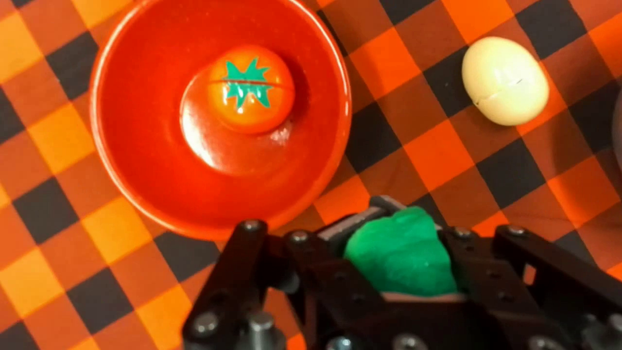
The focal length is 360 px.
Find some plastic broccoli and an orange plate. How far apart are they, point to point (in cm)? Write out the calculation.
Plastic broccoli: at (403, 255), depth ~ 10.8 cm
Orange plate: at (140, 160), depth ~ 24.2 cm
Offset in the image plane ~ 14.8 cm
Depth offset = 24.2 - 10.8 = 13.4 cm
Distance = sqrt(offset in the image plane**2 + depth offset**2) = sqrt(14.8**2 + 13.4**2) = 20.0 cm
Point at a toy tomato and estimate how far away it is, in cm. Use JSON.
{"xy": [251, 109], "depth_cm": 23.0}
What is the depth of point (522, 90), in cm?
22.7
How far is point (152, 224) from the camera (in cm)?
27.7
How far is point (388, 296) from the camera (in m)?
0.092
